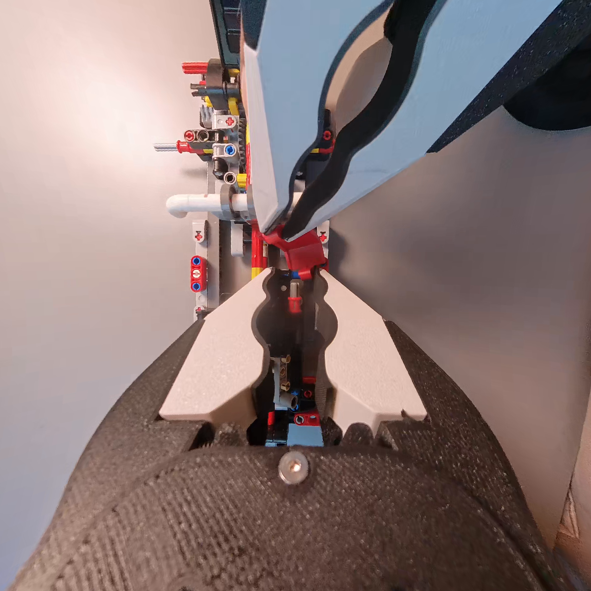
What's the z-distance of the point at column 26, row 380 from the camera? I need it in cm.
18.9

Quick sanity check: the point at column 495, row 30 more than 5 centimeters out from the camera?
Yes

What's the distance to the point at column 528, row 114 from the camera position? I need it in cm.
16.0

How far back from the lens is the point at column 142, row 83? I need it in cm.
17.5

